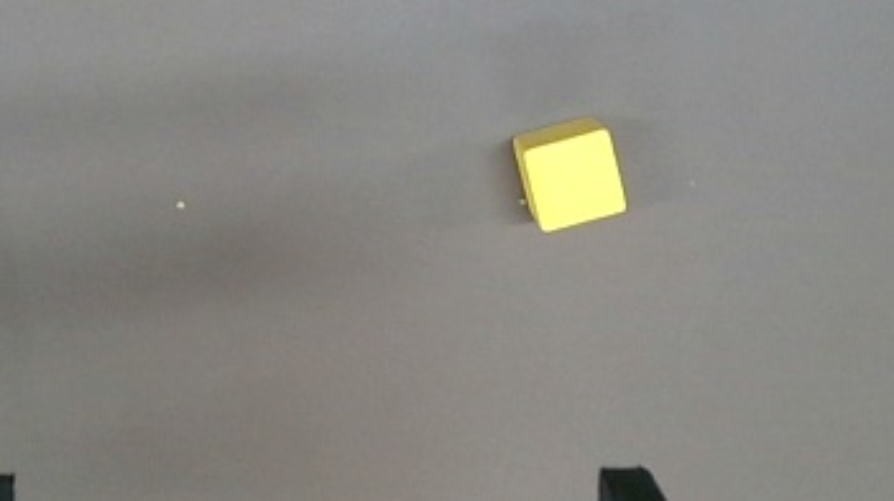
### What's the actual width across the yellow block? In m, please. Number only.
0.052

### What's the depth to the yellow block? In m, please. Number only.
0.553

